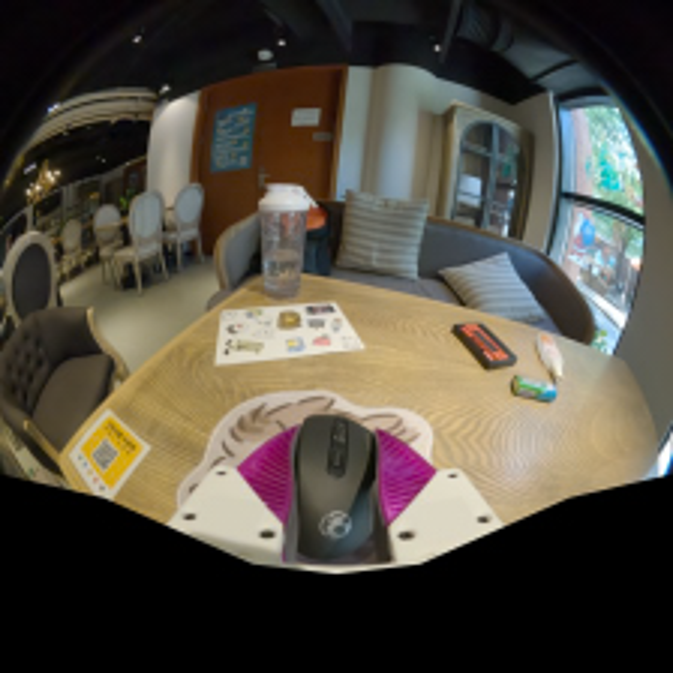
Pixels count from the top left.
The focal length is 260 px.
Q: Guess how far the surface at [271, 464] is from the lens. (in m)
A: 0.106
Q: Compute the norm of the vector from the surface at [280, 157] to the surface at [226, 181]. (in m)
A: 0.754
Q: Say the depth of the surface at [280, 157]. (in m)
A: 2.372
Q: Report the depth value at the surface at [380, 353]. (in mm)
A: 390
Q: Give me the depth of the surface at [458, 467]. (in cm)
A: 22.9
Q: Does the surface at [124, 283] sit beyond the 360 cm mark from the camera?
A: nope
